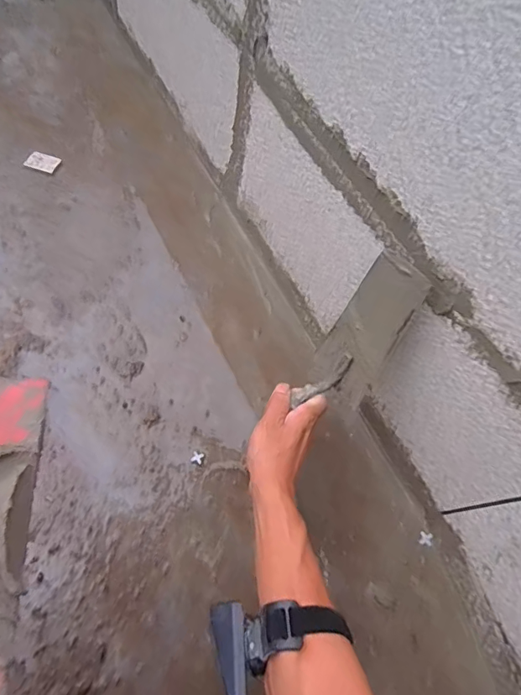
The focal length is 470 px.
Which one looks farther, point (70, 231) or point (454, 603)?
point (70, 231)

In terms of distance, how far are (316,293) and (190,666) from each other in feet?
1.682

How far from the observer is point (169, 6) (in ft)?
2.559

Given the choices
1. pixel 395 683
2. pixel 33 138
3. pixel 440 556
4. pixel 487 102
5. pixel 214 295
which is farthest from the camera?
pixel 33 138

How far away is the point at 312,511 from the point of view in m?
0.711

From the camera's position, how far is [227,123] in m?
0.750

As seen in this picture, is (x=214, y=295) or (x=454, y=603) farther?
(x=214, y=295)

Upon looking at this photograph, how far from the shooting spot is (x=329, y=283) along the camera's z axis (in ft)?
2.196

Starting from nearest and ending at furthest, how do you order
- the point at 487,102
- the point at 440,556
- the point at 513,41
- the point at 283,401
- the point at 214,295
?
1. the point at 513,41
2. the point at 487,102
3. the point at 283,401
4. the point at 440,556
5. the point at 214,295

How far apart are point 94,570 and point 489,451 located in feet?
1.626

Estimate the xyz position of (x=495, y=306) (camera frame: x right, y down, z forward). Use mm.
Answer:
(201, -37, 432)

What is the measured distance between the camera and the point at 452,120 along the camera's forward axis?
15.09 inches

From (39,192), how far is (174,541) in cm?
69.0

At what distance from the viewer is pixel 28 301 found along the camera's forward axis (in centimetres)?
76.1

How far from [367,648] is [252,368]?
0.391 m

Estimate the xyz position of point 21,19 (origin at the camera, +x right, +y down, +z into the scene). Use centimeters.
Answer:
(-65.5, -89.9, 115.5)

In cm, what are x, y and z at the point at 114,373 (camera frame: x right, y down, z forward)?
(-23.3, 3.9, 72.5)

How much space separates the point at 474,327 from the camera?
1.525 ft

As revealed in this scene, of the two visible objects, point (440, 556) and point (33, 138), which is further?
point (33, 138)

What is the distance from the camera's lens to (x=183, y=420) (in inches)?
27.75

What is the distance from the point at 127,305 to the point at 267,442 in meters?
0.386

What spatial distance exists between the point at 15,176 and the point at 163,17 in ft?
1.393

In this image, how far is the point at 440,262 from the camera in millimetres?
467
